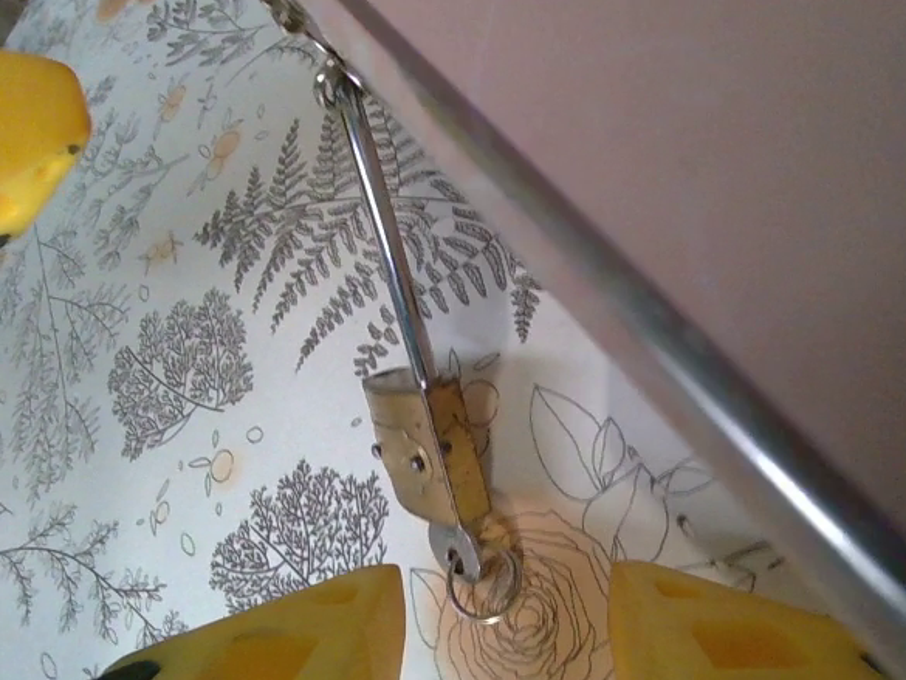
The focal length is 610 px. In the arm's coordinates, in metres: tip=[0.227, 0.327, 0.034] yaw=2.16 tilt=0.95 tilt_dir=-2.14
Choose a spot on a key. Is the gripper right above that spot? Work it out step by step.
Key: pixel (460, 547)
Spot straight below the gripper: (561, 597)
Gap right in the image ≈ -0.017 m
Gap up in the image ≈ 0.009 m
Image right, in the arm's axes = (cos(yaw), sin(yaw)) = (cos(2.16), sin(2.16)) = (-0.556, 0.831)
Image up, in the arm's axes = (-sin(yaw), cos(yaw)) = (-0.831, -0.556)
Move = gap right × image right + gap up × image up = -0.017 × (-0.556, 0.831) + 0.009 × (-0.831, -0.556) = (0.002, -0.019) m
Goal = tip + move = (0.227, 0.327) + (0.002, -0.019) = (0.229, 0.308) m
Length of the move = √(0.002² + (-0.019)²) = 0.019 m
Lined up (within 0.02 m)? 0.019 < 0.02, so yes
